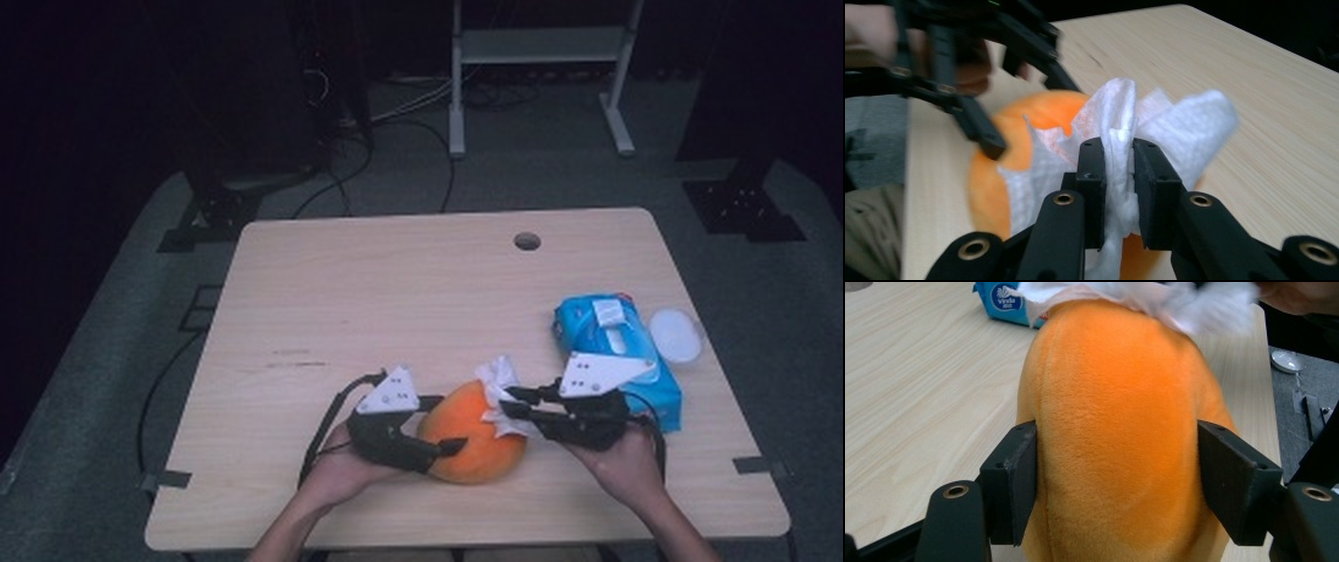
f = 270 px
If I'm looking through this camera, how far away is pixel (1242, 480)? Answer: ~7.1 centimeters
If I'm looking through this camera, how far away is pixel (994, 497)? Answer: ~6.9 centimeters
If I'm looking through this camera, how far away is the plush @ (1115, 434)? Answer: ~8.3 centimeters
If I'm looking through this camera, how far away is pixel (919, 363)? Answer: ~25.0 centimeters
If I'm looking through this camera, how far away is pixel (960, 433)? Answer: ~20.1 centimeters
